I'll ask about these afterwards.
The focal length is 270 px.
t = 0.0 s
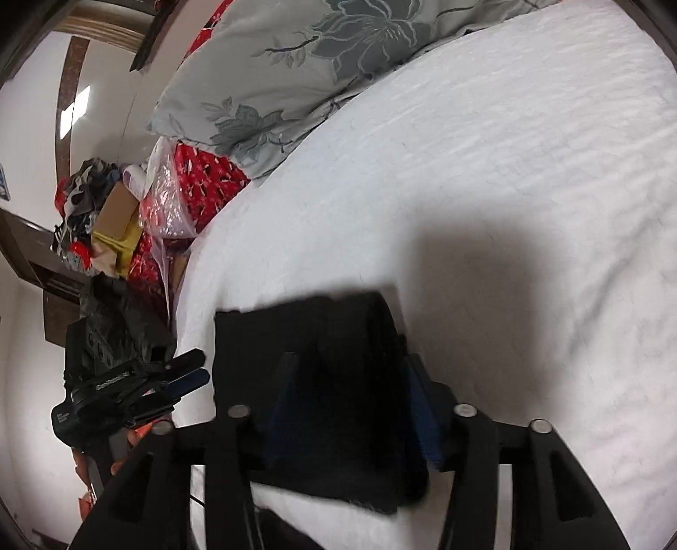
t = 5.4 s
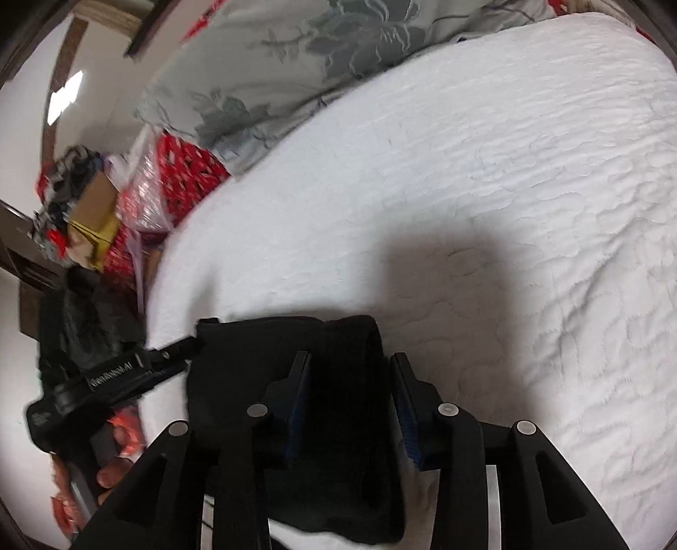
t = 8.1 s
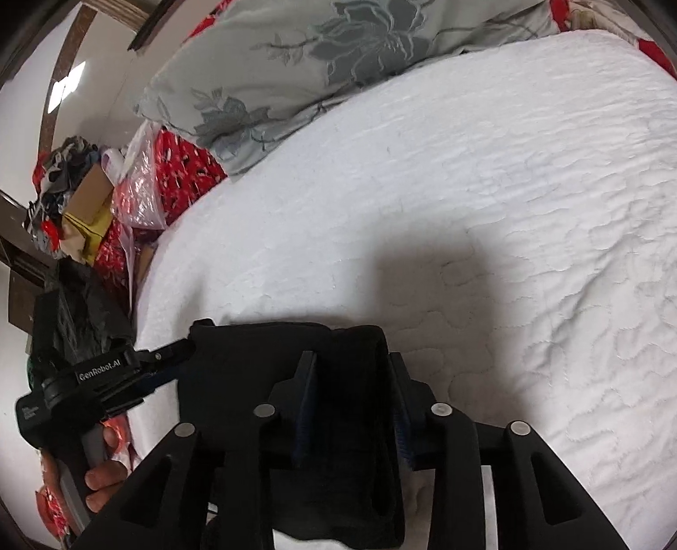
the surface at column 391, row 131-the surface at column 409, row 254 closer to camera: the surface at column 409, row 254
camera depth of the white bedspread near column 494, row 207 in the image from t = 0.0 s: 0.14 m
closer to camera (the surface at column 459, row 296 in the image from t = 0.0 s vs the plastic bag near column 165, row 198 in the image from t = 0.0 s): the surface at column 459, row 296 in the image from t = 0.0 s
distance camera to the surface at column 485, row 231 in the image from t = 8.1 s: 0.14 m
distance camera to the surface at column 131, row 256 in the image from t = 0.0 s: 0.83 m
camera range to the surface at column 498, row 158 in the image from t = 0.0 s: 0.14 m
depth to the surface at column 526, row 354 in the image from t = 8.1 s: 0.10 m
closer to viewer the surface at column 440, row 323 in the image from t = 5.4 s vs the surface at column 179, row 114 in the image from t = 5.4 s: the surface at column 440, row 323 in the image from t = 5.4 s
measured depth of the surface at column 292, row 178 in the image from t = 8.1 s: 0.29 m
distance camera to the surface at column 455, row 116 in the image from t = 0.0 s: 0.18 m
